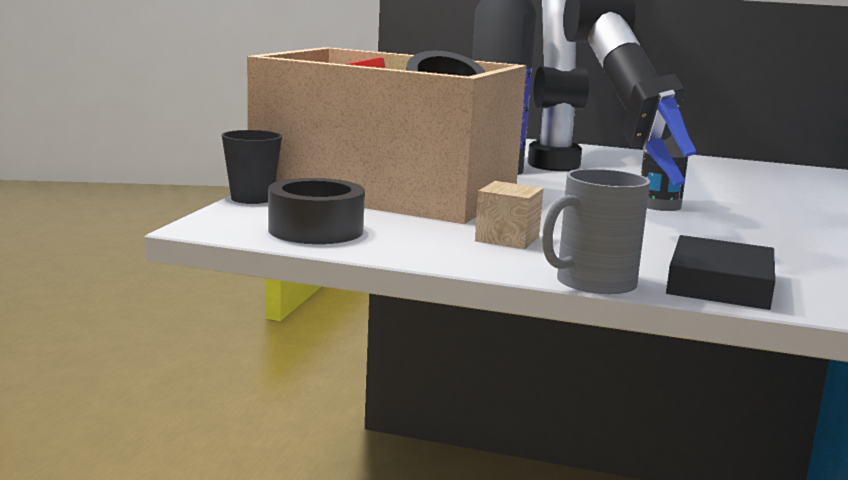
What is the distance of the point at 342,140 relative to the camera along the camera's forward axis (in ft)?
3.655

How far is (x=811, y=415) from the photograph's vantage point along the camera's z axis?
5.418ft

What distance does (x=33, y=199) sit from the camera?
351.6cm

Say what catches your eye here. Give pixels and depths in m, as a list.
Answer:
- cup (251, 163): 1.096 m
- box (722, 272): 0.851 m

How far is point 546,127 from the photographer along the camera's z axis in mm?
1400

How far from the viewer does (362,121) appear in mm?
1097

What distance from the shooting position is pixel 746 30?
1513mm

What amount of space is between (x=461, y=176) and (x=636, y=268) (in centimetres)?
26.7

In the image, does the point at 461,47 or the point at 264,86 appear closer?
the point at 264,86

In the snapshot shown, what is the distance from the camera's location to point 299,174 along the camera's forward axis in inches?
45.27

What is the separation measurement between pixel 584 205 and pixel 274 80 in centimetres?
46.6

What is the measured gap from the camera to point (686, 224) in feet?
3.704

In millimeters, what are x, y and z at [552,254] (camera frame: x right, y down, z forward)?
(119, 13, 851)

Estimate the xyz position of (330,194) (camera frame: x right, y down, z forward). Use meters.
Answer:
(-0.107, -0.052, 1.046)

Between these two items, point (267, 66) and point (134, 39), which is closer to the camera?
point (267, 66)

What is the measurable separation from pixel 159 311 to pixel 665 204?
166.8 centimetres

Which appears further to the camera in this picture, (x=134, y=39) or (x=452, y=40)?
(x=134, y=39)

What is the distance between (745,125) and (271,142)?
0.860 metres
